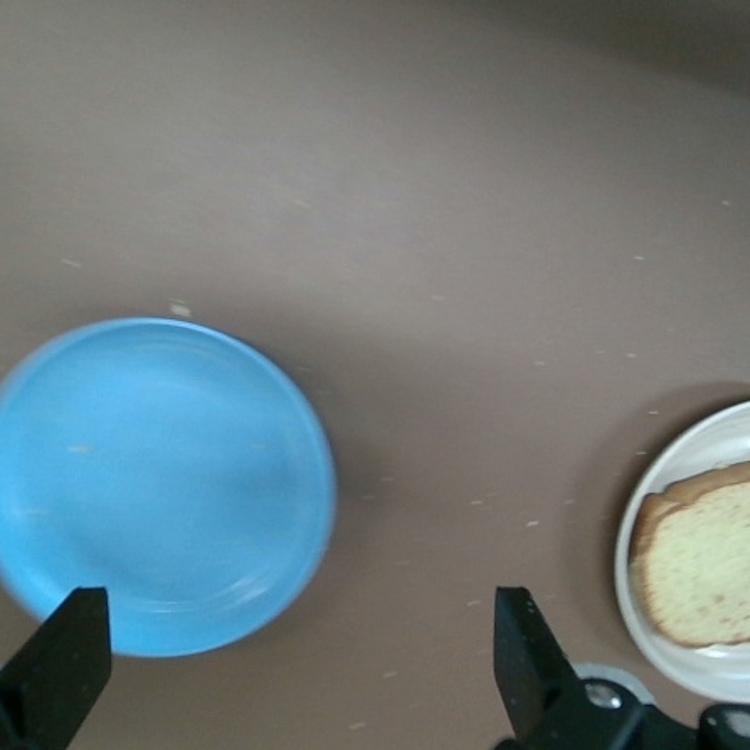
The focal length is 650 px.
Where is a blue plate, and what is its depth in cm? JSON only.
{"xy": [150, 463], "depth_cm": 38.2}
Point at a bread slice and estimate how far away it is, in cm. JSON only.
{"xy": [745, 547], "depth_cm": 39.9}
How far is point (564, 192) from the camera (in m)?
0.38
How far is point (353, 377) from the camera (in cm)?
39.0
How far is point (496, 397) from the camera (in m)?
0.40
